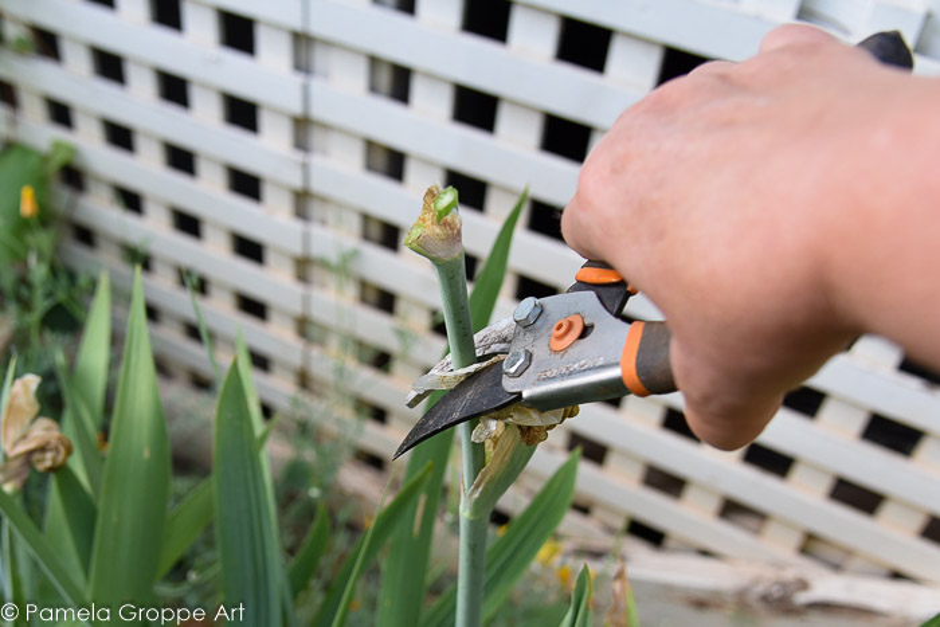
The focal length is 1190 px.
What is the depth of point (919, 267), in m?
0.257
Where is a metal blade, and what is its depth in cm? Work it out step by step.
Location: (461, 406)
Endpoints: (392, 455), (501, 380)
Apparent size = sqrt((501 - 392)^2 + (455 - 380)^2) = 132 px
Actual size ≈ 4.0 cm
Distance = focal length * actual size / apparent size = 1190 * 4.0 / 132 = 36.1 cm
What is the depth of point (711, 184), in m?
0.285
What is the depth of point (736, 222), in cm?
27.7
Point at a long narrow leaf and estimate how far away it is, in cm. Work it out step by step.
Location: (132, 475)
Endpoints: (124, 602), (137, 269)
Apparent size = sqrt((137 - 124)^2 + (602 - 269)^2) = 333 px
Actual size ≈ 14.8 cm
Distance = focal length * actual size / apparent size = 1190 * 14.8 / 333 = 52.9 cm
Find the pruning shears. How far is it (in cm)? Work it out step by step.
Location: (571, 341)
Endpoints: (398, 454), (909, 67)
Apparent size = sqrt((909 - 398)^2 + (454 - 67)^2) = 641 px
Actual size ≈ 18.9 cm
Distance = focal length * actual size / apparent size = 1190 * 18.9 / 641 = 35.1 cm
